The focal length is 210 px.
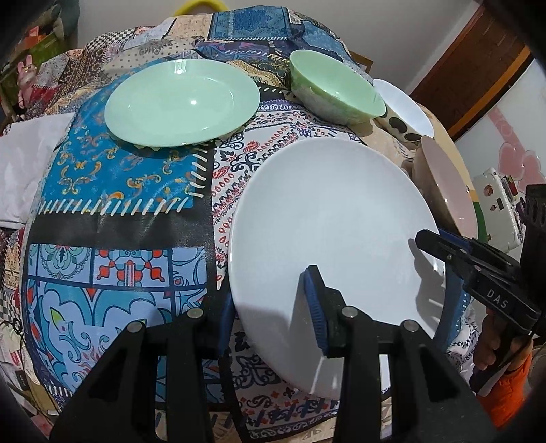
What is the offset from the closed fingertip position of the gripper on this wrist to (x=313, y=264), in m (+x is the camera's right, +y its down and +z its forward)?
(0.026, -0.006, 0.001)

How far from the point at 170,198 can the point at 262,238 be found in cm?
8.8

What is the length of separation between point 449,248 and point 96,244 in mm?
281

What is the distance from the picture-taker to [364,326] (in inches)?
2.57

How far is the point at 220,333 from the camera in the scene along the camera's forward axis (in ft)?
0.23

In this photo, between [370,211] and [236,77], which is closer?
[370,211]

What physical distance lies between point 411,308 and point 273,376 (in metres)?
0.12

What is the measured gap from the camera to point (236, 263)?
3.97 inches

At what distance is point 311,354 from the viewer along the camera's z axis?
9.6 cm

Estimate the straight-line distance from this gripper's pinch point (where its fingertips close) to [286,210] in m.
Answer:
0.04

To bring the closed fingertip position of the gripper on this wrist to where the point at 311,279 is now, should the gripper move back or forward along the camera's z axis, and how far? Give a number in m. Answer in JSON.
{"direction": "back", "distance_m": 0.025}

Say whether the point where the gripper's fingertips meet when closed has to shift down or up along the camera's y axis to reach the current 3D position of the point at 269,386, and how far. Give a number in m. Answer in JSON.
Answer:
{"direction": "down", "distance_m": 0.070}

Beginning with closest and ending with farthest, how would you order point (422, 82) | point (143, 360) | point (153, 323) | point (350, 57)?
point (143, 360), point (153, 323), point (350, 57), point (422, 82)

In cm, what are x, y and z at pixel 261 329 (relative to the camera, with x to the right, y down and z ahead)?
(-0.6, 5.3, 9.2)

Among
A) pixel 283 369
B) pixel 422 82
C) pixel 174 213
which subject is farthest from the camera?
pixel 422 82

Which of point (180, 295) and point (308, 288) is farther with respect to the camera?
point (180, 295)

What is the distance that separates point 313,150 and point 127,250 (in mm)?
159

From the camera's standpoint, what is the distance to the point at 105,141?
14.9cm

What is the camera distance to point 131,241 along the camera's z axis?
0.425 feet

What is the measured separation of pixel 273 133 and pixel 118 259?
0.574ft

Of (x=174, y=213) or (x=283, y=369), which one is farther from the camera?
(x=174, y=213)

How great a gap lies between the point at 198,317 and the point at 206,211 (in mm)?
95

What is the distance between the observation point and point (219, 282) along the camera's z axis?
0.14 metres

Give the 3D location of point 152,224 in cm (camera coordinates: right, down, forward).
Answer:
(-9.1, 0.3, 14.0)

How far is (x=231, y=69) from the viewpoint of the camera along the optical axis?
23.0cm

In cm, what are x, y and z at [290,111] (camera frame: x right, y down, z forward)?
(1.9, -12.4, 21.7)

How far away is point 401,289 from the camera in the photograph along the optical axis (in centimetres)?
14.4
